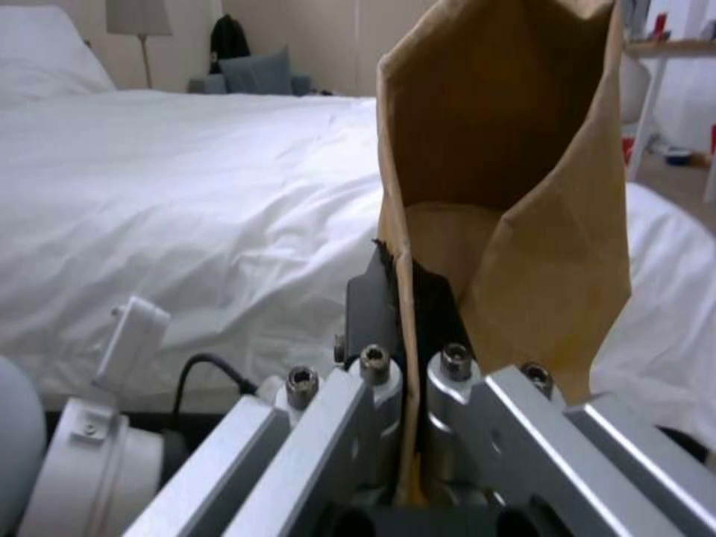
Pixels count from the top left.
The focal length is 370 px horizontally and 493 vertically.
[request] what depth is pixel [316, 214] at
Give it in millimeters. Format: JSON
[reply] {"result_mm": 457}
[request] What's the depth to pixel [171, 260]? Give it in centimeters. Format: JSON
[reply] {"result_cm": 43.8}
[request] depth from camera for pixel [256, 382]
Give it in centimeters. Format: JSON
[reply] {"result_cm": 43.4}
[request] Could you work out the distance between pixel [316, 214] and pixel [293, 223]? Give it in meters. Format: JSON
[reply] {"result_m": 0.030}
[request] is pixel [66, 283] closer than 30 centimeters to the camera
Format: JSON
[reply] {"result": false}
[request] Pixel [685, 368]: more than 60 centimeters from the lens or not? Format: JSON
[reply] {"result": false}
